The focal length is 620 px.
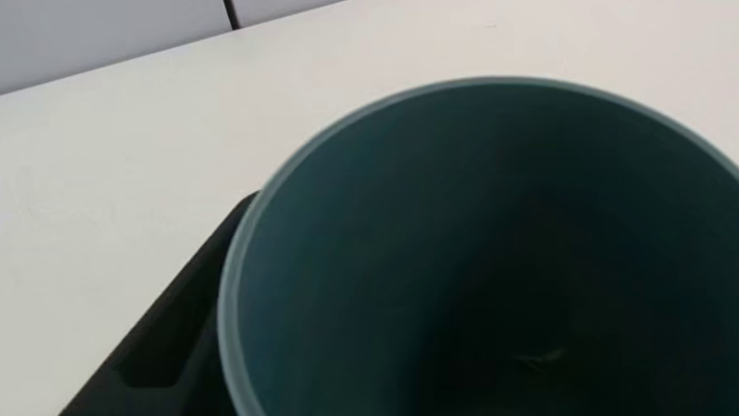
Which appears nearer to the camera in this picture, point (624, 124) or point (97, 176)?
point (624, 124)

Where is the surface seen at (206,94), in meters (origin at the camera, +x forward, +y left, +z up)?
(0.282, 0.071, 0.049)

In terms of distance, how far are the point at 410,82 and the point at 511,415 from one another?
0.530ft

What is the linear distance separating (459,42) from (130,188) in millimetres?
156

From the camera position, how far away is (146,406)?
0.074 m

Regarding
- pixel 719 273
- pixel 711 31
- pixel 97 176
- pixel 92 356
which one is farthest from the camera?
pixel 711 31

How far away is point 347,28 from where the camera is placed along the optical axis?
0.994ft

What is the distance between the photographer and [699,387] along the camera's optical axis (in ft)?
0.304

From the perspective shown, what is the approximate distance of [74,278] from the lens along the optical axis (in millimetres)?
223

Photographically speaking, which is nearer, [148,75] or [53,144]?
[53,144]

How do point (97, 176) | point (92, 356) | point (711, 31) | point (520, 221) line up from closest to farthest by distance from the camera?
point (520, 221), point (92, 356), point (97, 176), point (711, 31)

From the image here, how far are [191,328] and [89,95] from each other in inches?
9.15

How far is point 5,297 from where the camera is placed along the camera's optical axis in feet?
0.723

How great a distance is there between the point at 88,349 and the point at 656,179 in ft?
0.588

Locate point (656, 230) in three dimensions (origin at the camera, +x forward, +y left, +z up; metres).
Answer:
(0.097, -0.047, -0.004)

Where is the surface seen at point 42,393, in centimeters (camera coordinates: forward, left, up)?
(19.5, 9.7, -5.6)

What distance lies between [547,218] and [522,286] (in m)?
0.019

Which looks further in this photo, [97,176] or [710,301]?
[97,176]

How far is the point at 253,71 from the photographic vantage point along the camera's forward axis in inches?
11.36

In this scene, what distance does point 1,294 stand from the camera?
0.725 feet

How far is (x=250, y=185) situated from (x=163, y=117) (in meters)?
0.061

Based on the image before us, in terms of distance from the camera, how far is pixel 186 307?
3.58 inches

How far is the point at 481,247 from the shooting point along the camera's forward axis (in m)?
0.120
